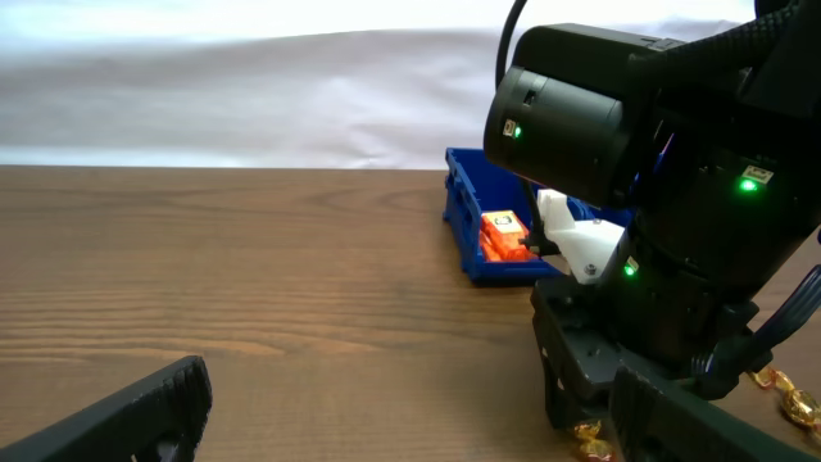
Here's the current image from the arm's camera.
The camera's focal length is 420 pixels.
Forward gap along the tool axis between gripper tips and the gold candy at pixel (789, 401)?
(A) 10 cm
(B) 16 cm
(B) 16 cm
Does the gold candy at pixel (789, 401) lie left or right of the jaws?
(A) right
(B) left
(A) right
